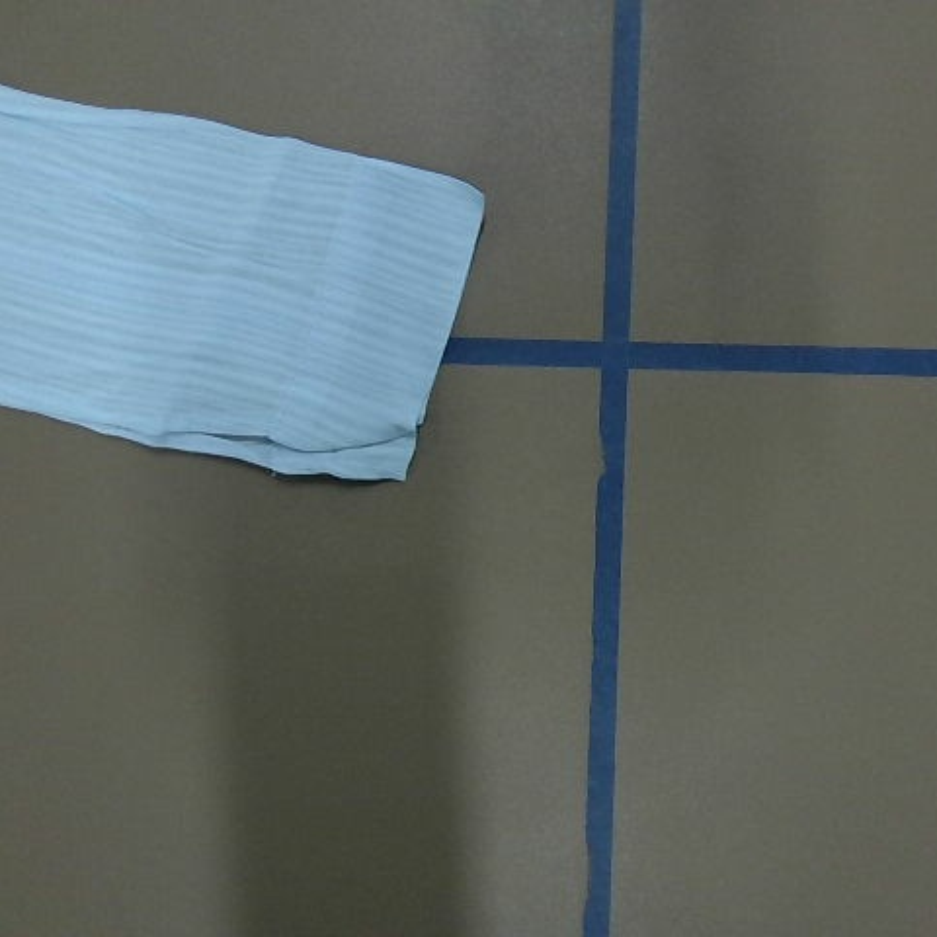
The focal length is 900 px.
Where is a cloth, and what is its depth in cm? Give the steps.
Pixel: (149, 278)
Endpoints: (129, 438), (197, 119)
Apparent size = sqrt((197 - 129)^2 + (438 - 119)^2) = 326 px
True size: about 12.2 cm
Distance from the camera = focal length * true size / apparent size = 900 * 12.2 / 326 = 33.7 cm
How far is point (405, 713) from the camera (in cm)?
33.7
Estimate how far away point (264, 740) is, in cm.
33.8
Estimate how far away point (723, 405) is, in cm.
33.4
